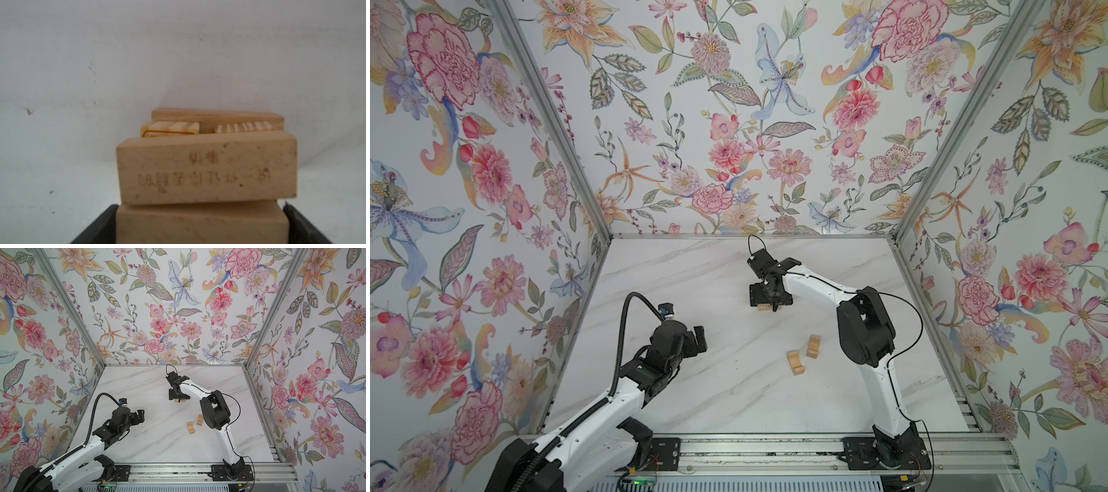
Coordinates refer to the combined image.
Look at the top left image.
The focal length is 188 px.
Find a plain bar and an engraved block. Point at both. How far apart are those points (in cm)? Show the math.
Plain bar: pixel (201, 236), depth ≈ 8.2 cm
Engraved block: pixel (206, 170), depth ≈ 7.9 cm
Offset in the image plane ≈ 2.9 cm
Depth offset = 8.2 - 7.9 = 0.3 cm
Total distance = sqrt(offset in the image plane^2 + depth offset^2) = sqrt(2.9^2 + 0.3^2) = 2.9 cm
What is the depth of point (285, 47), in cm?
11.4
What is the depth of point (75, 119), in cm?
12.1
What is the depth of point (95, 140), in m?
0.123
